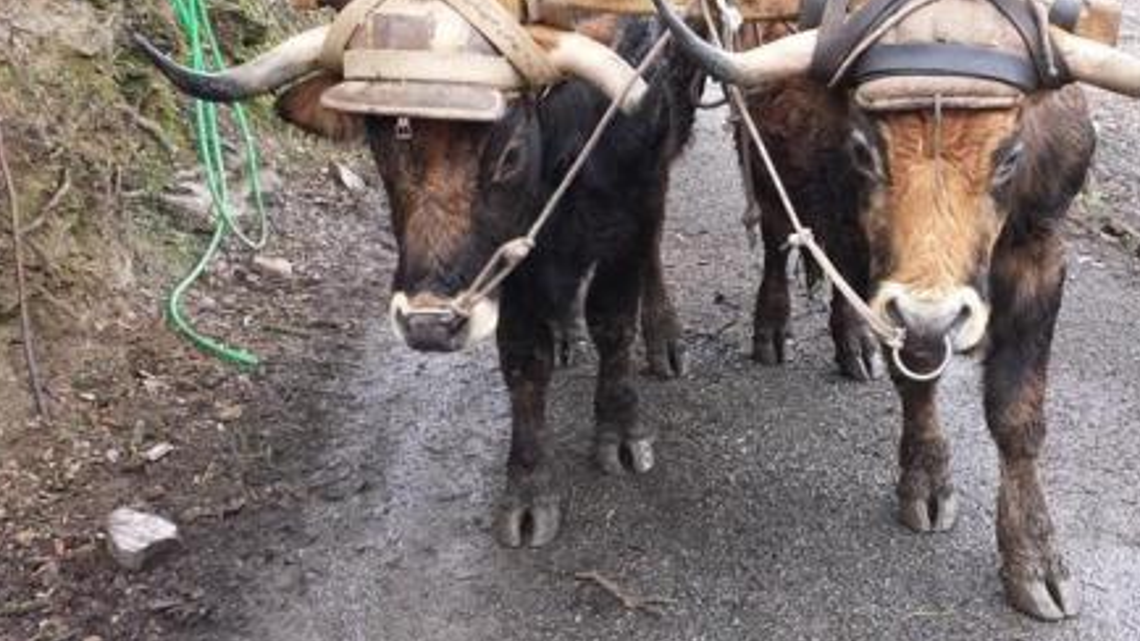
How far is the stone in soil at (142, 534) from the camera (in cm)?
342.4
